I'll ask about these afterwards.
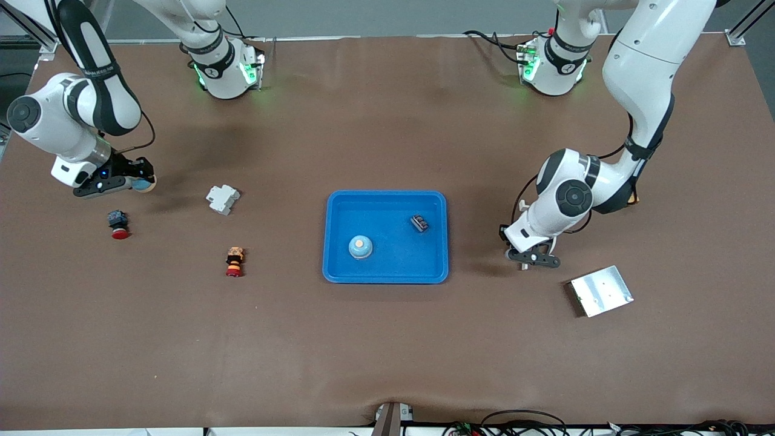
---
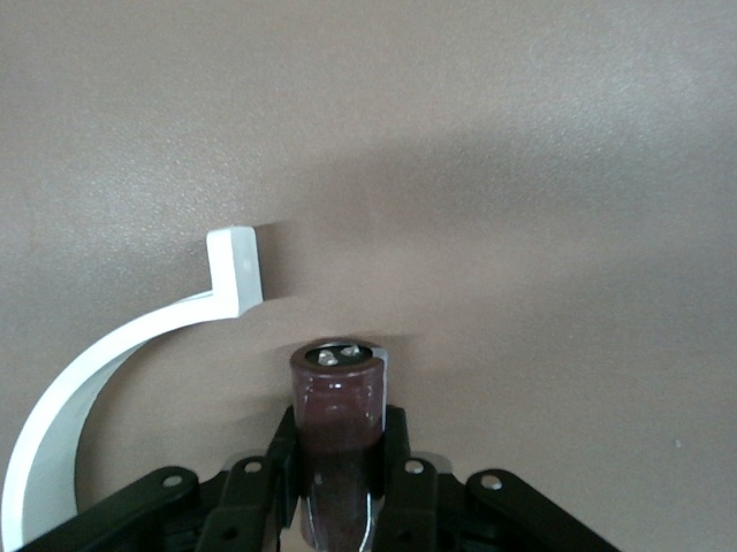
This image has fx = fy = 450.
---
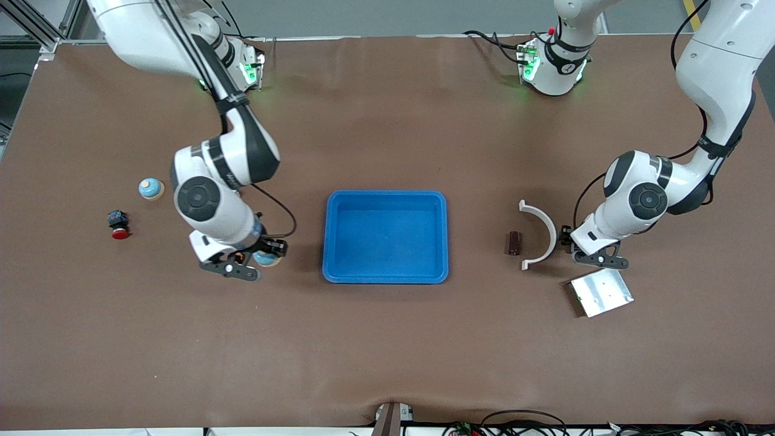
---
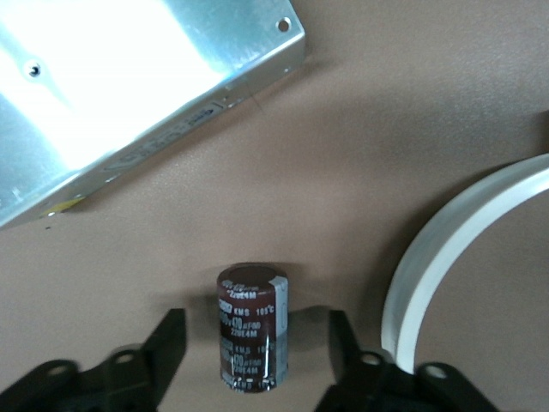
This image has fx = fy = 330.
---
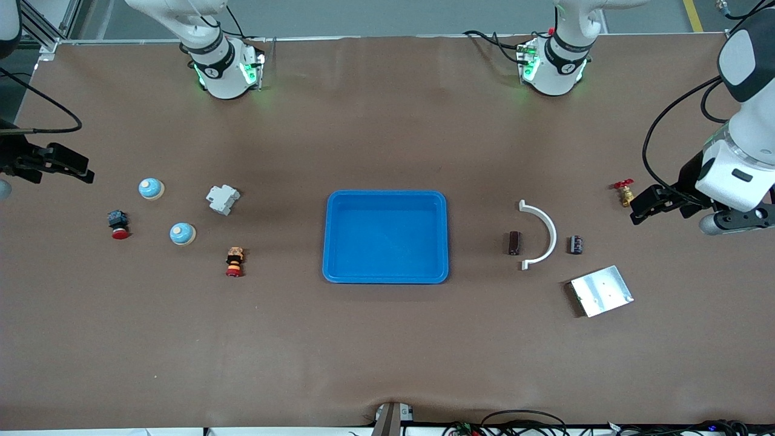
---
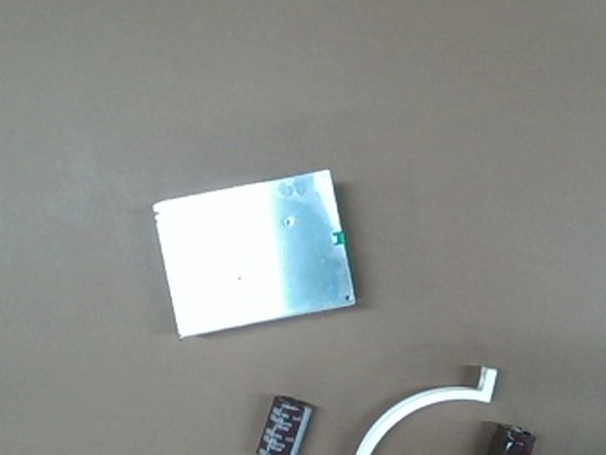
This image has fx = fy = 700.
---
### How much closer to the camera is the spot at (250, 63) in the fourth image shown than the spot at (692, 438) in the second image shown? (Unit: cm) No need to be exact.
6

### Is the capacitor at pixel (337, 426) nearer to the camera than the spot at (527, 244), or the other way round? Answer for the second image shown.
capacitor at pixel (337, 426)

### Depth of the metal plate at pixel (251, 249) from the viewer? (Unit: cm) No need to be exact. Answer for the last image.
50

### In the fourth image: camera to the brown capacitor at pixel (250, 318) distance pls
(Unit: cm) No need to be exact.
13

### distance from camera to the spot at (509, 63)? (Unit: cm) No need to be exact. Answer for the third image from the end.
13

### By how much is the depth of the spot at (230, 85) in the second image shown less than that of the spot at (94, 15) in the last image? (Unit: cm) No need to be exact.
42

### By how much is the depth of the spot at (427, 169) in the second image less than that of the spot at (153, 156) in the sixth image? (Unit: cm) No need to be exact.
41

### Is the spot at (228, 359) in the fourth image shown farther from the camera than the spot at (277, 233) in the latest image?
No.

